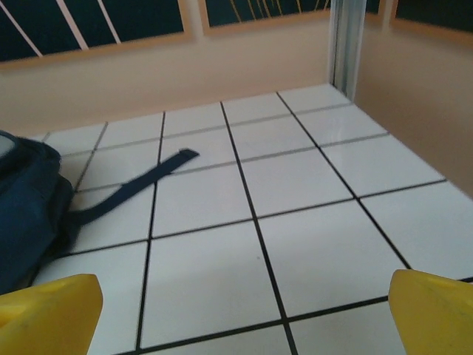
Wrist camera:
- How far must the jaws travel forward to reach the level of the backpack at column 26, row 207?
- Looking down the gripper's axis, the fingertips are behind the backpack at column 26, row 207 by 124 millimeters.
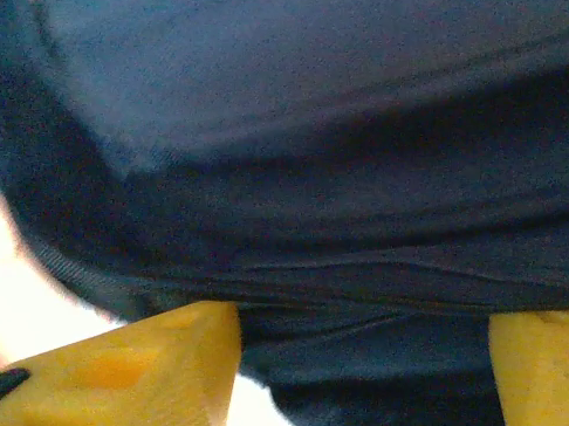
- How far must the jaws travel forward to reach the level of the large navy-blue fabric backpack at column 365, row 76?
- Looking down the gripper's axis, the fingertips are behind the large navy-blue fabric backpack at column 365, row 76 by 12 millimeters.
